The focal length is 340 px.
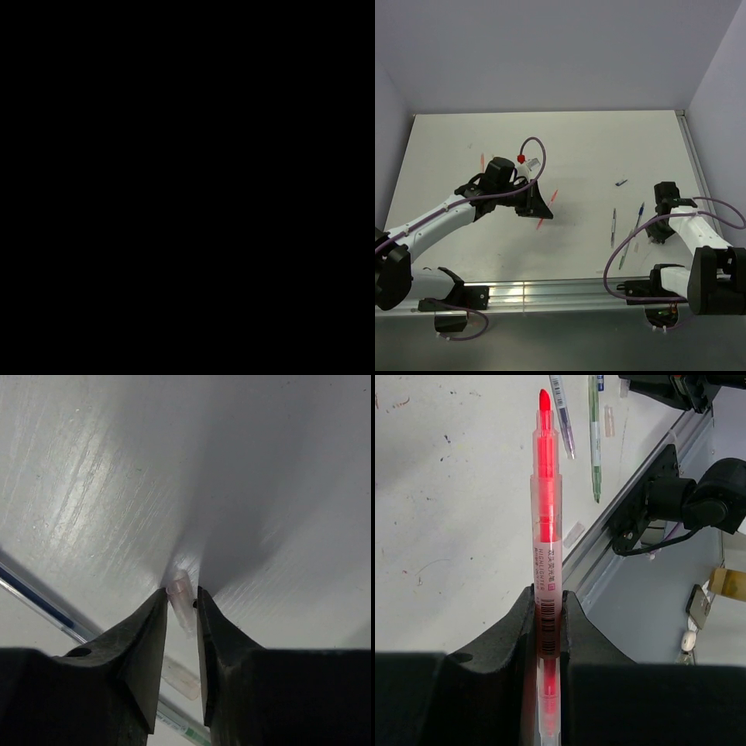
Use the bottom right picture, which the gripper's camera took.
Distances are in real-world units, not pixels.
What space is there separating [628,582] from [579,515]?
0.174 meters

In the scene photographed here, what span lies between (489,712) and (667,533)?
0.568 meters

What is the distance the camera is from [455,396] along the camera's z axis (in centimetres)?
24.9

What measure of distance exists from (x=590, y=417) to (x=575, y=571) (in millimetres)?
177

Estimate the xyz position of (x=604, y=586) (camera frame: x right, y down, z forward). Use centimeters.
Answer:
(6.0, 3.5, 46.3)

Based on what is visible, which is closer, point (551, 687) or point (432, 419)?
point (551, 687)

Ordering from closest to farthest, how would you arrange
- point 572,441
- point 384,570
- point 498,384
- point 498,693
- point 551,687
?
1. point 498,693
2. point 551,687
3. point 384,570
4. point 498,384
5. point 572,441

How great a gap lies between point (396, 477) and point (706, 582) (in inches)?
31.64

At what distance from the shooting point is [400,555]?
0.800 feet

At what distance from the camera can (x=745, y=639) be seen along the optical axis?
102.2 cm

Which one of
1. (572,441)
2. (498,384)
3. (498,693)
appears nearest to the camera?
(498,693)

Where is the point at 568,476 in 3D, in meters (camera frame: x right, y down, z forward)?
(0.009, -0.091, 0.364)

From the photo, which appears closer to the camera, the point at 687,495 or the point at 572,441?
the point at 572,441

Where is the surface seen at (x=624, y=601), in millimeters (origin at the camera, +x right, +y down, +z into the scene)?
(99, 64, 523)

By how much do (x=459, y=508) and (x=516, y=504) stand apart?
6.1 centimetres

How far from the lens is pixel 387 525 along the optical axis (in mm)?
233

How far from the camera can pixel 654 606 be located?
622 millimetres

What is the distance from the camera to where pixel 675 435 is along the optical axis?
54.0 cm

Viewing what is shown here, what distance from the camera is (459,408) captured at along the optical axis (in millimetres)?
254

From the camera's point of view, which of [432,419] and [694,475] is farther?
[694,475]

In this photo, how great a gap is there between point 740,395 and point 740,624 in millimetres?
685

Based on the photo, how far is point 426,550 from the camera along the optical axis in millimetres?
258

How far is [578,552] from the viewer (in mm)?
405
